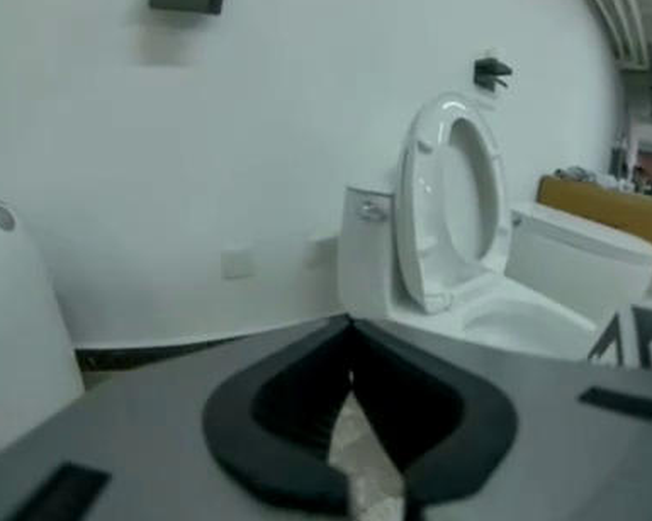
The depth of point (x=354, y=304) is 0.603 m.
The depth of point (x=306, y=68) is 0.531 m.
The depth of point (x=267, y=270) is 0.740 m.
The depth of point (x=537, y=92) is 0.964 m.
